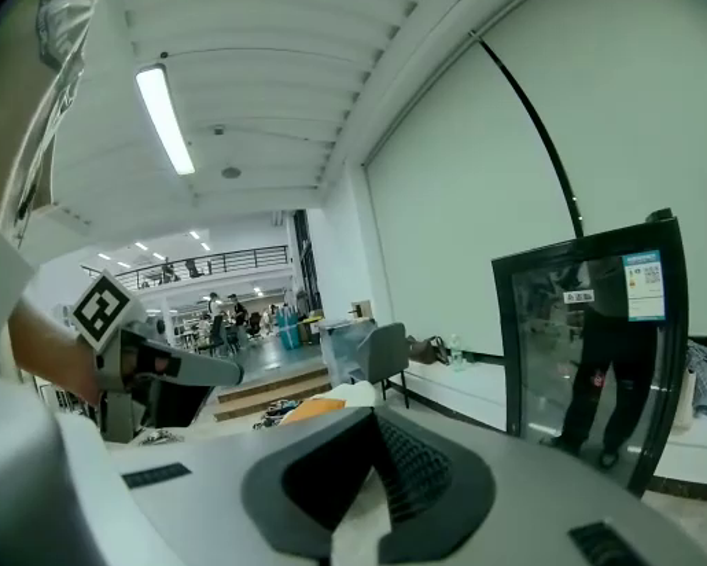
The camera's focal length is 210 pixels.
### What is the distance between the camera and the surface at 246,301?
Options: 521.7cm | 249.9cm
521.7cm

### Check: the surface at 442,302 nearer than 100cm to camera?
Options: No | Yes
No

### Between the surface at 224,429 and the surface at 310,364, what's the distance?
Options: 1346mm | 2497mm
1346mm

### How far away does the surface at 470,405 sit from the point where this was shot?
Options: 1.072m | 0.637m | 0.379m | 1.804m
1.072m

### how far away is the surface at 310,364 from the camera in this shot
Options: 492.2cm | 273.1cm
273.1cm

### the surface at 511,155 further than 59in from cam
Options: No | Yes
No

